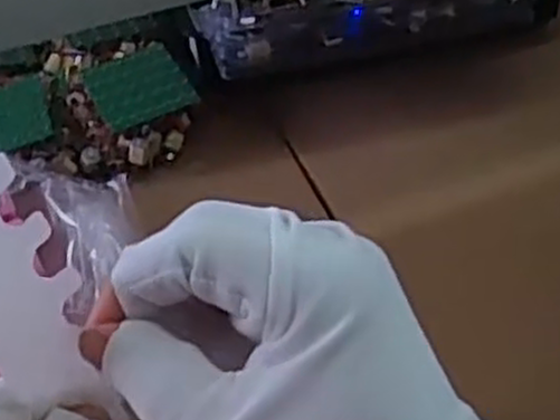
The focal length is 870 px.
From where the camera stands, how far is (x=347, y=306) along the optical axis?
0.213 m

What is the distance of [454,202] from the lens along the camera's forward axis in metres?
0.958

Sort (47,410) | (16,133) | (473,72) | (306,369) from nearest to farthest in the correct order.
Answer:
1. (306,369)
2. (47,410)
3. (16,133)
4. (473,72)

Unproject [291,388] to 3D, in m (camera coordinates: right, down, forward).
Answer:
(0.003, 0.044, 0.212)

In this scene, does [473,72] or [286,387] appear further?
[473,72]

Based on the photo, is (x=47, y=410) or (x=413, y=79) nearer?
(x=47, y=410)

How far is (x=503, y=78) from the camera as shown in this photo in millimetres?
1042

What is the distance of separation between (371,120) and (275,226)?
0.817 meters

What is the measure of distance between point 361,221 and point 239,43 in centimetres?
23.5

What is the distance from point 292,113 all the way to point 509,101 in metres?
0.263

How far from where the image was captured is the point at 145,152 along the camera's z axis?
95.7 cm

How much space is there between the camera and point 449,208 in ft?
3.143

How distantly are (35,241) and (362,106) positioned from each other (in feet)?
2.731

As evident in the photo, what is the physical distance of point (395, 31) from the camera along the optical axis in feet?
3.285

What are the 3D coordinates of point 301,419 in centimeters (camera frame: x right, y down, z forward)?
(0.5, 5.1, 21.3)

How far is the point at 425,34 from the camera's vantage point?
1.011 metres

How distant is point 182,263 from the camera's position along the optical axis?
0.222 m

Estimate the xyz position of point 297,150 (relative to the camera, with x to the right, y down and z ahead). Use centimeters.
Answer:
(2.1, -6.9, 100.4)

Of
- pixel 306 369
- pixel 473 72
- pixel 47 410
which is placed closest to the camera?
pixel 306 369

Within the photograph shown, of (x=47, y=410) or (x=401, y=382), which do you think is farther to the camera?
(x=47, y=410)

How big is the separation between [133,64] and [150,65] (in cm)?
2.1

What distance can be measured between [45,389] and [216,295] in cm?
6.0

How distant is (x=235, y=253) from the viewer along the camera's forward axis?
21.8 centimetres
